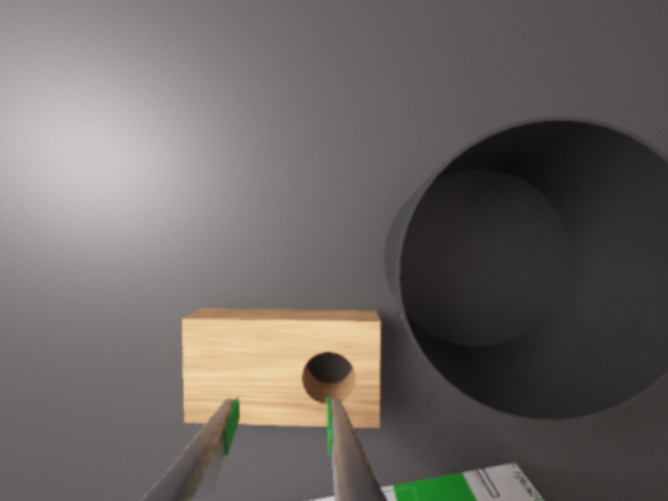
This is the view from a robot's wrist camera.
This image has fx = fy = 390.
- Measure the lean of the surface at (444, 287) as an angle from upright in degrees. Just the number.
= 90
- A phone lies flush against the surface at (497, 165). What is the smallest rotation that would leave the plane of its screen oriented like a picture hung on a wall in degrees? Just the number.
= 7
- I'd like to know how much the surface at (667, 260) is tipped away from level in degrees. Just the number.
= 86
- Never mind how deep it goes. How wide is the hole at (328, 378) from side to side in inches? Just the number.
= 0.9
